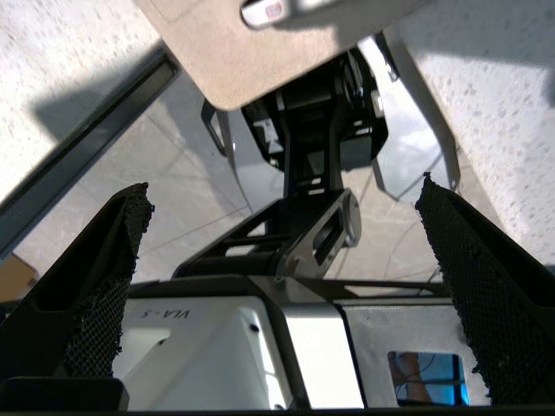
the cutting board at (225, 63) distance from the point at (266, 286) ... 0.233 m
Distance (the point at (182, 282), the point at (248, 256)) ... 0.106 m
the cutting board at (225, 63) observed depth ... 0.219 m
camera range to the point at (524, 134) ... 0.214 m
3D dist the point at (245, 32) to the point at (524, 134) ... 0.163 m
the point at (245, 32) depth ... 0.205 m
